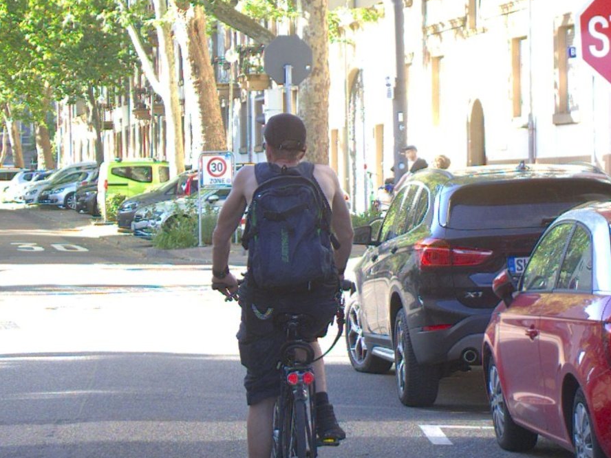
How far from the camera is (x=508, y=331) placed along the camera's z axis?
13483 millimetres

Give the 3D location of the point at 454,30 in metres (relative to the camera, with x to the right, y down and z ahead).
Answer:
(3.45, -4.57, 54.72)

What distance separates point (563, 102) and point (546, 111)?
2213 millimetres

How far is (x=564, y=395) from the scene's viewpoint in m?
12.0

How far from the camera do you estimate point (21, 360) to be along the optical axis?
20.2m

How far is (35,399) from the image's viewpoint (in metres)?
16.5

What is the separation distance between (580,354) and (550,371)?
0.73 m

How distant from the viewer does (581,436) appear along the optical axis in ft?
38.7

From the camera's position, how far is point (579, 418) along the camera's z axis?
11605 millimetres

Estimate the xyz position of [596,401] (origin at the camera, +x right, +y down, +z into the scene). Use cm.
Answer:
(139, 82, 1133)

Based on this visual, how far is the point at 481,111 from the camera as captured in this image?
172 ft

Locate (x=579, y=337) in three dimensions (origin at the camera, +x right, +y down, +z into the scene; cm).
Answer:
(132, 52, 1145)

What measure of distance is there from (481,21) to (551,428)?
130ft

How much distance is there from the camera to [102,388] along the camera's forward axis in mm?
17046

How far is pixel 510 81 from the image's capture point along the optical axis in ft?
163
